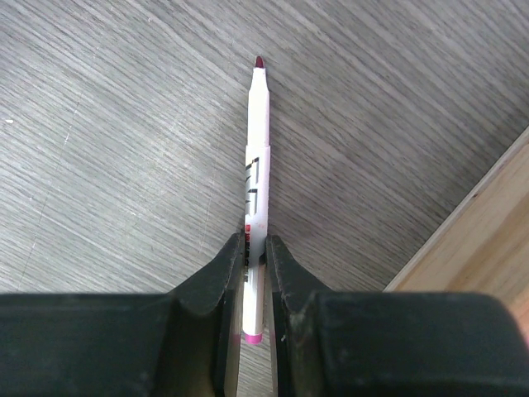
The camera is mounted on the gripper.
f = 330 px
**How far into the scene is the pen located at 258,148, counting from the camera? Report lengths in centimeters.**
~13.0 cm

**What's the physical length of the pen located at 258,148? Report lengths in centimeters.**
~12.8 cm

